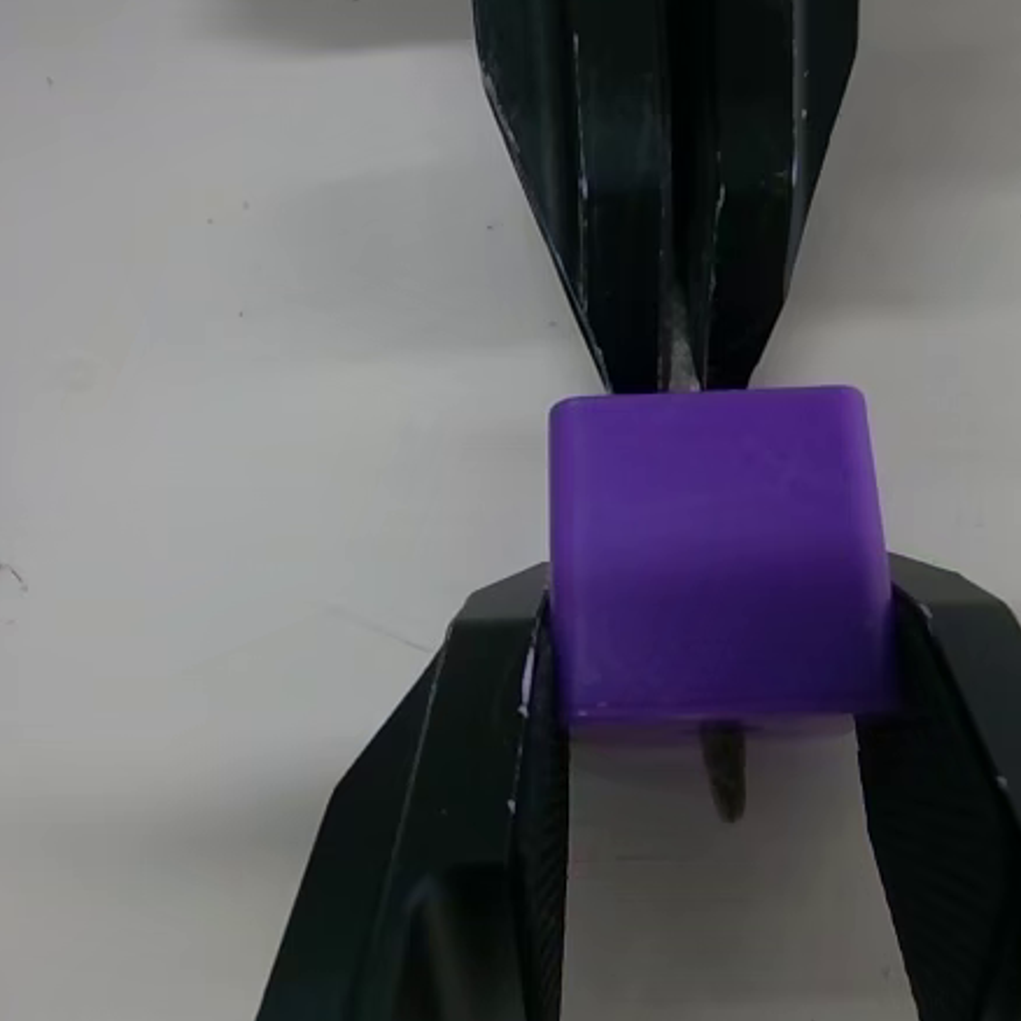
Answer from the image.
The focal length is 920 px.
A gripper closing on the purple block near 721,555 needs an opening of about 28 millimeters.
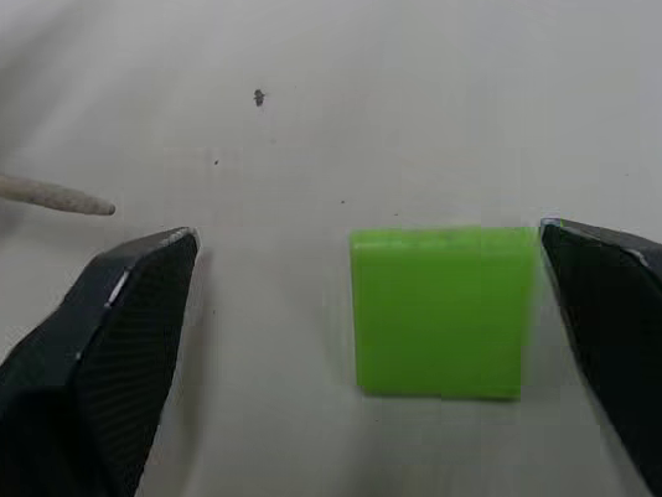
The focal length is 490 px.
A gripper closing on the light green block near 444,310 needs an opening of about 29 millimeters.
